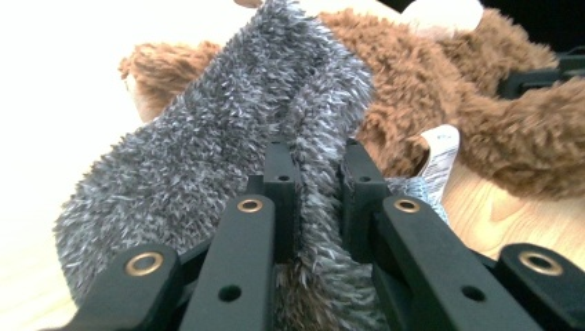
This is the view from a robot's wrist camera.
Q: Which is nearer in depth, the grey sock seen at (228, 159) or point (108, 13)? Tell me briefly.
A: Closer: the grey sock seen at (228, 159)
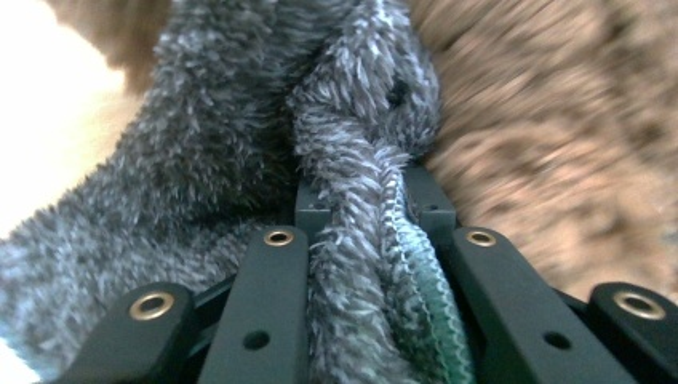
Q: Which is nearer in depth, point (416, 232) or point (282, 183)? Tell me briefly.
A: Closer: point (416, 232)
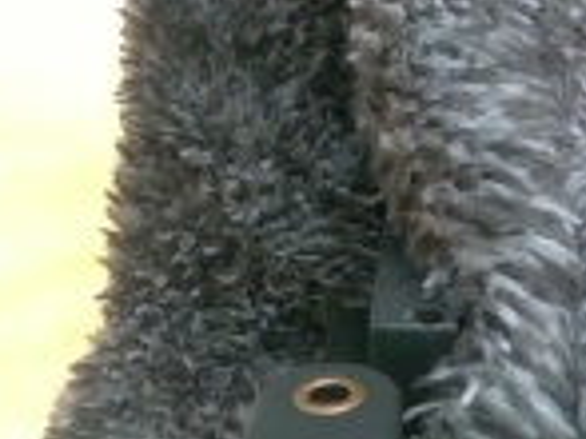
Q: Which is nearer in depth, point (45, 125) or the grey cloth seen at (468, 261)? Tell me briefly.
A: Closer: the grey cloth seen at (468, 261)
